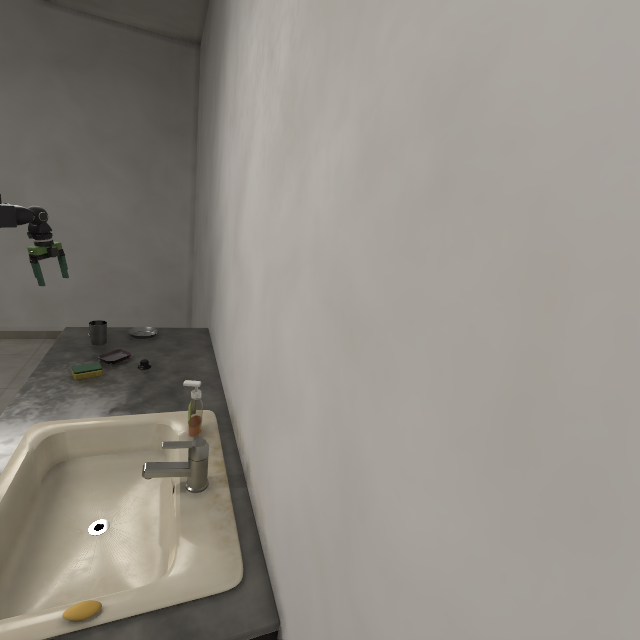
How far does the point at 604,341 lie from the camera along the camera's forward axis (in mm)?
183

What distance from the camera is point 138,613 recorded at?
0.663 metres

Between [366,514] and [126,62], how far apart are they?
12.610ft

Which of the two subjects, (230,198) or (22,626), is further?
(230,198)

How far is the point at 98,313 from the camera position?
3530 mm

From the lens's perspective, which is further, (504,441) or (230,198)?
(230,198)

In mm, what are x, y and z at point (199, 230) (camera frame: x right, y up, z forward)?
(-959, 712, 2899)

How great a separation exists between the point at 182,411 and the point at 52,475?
1.273 feet

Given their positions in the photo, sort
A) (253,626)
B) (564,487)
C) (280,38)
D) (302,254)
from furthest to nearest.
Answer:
(280,38) → (253,626) → (302,254) → (564,487)

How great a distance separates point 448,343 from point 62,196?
3.820 meters

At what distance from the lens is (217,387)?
1.470m

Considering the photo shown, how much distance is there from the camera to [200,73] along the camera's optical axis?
307.3 cm

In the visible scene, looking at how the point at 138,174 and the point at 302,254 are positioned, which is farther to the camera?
the point at 138,174

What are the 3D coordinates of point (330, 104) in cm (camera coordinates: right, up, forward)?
(1.5, 30.1, 50.9)

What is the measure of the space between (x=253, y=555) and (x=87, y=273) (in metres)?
3.408

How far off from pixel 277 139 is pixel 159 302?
3316 mm

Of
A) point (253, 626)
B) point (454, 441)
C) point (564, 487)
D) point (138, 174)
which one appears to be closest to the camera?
point (564, 487)

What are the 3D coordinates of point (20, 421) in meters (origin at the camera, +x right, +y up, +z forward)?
(-0.917, -0.311, 1.116)

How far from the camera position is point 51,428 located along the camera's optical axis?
3.587 ft

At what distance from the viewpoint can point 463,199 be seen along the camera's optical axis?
10.77 inches

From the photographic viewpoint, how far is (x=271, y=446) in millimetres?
773

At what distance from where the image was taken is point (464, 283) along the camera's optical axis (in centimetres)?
27.1

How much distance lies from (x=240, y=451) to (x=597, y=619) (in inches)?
40.40
